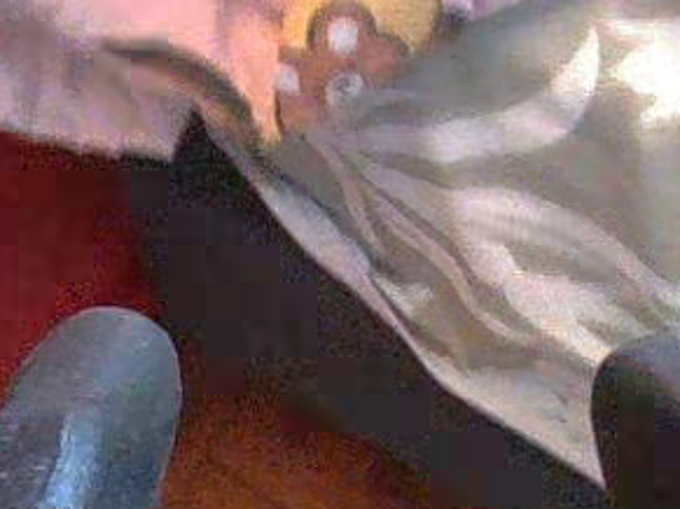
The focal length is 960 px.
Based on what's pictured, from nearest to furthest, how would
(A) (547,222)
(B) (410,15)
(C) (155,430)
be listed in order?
(C) (155,430) → (B) (410,15) → (A) (547,222)

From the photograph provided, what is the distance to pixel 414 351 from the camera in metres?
0.44

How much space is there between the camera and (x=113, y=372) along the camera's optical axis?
0.285 feet

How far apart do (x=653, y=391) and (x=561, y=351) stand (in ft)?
0.97

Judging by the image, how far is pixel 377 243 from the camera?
1.341 ft

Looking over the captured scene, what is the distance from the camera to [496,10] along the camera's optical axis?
0.937 ft

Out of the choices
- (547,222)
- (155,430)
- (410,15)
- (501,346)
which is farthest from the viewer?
(501,346)

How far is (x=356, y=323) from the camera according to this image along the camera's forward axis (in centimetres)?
46.7

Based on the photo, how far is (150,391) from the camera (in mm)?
90

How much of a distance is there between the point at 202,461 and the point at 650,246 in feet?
1.38

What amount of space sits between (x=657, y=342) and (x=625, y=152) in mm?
221

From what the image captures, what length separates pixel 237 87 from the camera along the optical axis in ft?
1.00

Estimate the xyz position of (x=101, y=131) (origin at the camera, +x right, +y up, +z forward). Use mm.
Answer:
(-96, 50, 389)

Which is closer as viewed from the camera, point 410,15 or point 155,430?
point 155,430

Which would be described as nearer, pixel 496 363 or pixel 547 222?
pixel 547 222

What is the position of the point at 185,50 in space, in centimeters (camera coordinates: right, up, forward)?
(-4.9, 6.6, 31.0)

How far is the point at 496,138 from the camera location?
1.070 ft

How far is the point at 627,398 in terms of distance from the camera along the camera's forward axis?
0.320ft

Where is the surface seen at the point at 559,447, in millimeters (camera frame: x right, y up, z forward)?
(101, -88, 431)

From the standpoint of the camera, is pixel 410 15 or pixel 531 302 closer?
pixel 410 15

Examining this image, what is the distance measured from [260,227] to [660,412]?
369 mm

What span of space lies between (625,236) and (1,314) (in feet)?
1.20
